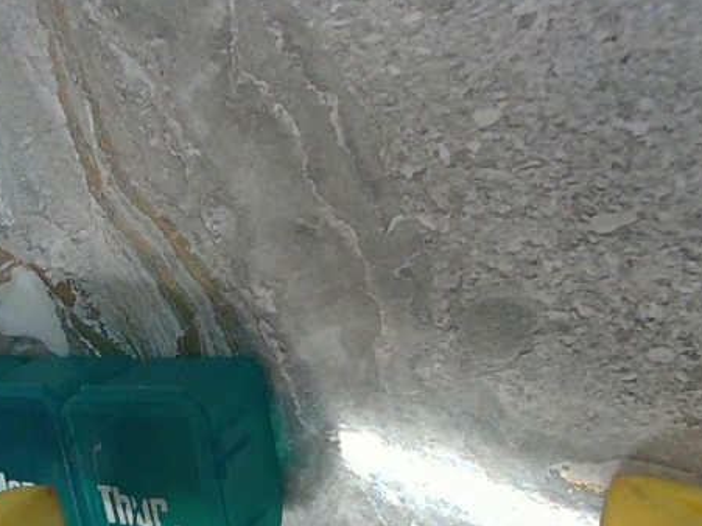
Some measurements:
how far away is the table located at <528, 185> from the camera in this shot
8.9 centimetres.
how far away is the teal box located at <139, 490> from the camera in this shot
9.6 centimetres.
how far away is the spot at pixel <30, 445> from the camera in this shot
10.2 centimetres.
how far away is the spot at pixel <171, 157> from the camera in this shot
10.8 centimetres.
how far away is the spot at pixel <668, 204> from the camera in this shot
8.4 centimetres.
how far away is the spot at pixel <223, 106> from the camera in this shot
10.3 centimetres.
